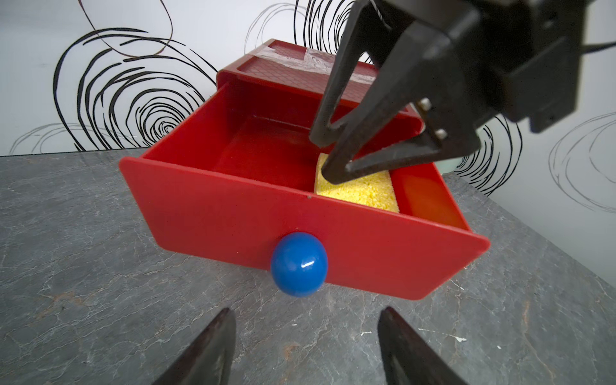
Across and up/down, how far is the yellow sponge from where the TCP is pointing?
A. left 5.1 cm, up 1.2 cm B. right 5.1 cm, up 1.2 cm
B.
Across and up/down, how far is the blue knob from where the TCP is pointing?
Left 0.3 cm, up 1.5 cm
depth of the yellow sponge
A. 17.3 cm B. 34.4 cm
A.
